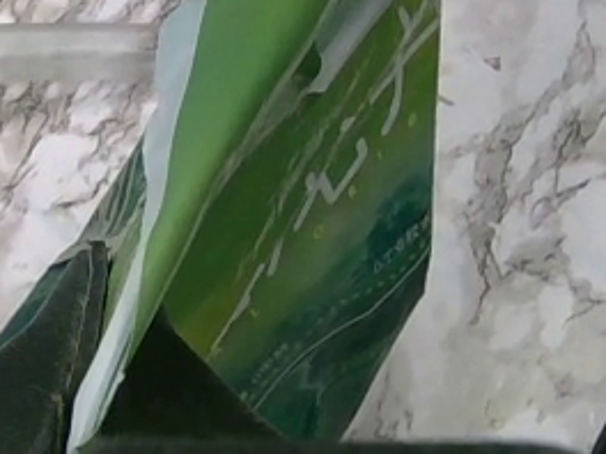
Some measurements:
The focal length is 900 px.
Seen from the camera, point <501, 193> lies at a depth of 41.6 cm.
Along the optical axis, point <515, 269> is offset behind point <216, 42> by 29.8 cm.
Relative to the camera, point <118, 397> sits at a depth of 8.7 cm.
As the crow flies, point <216, 42> to point <118, 397> is 4.3 cm.
Measured from the camera, point <292, 377> is 27.0 cm away.
The depth at point <102, 416> is 8.3 cm.
Point <125, 386> appears at a camera distance of 9.1 cm.
